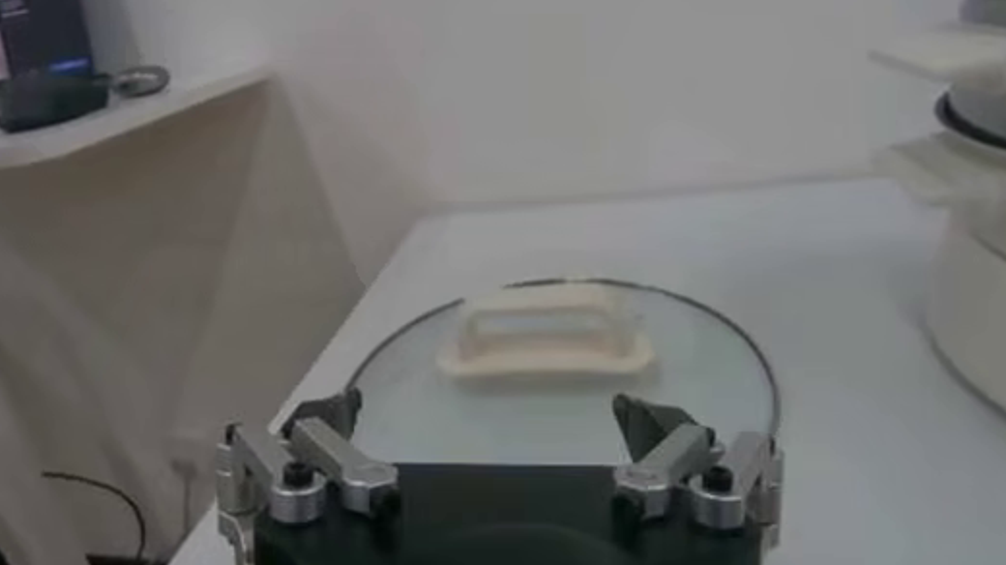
What distance is the white handle from the camera at (millimeters)? Roughly is fine. Number only.
407
What would you say the width of the white handle is (millimeters)? Roughly is fine. Number only.
53
how long the white handle is (millimeters)? Roughly is fine. Number only.
113
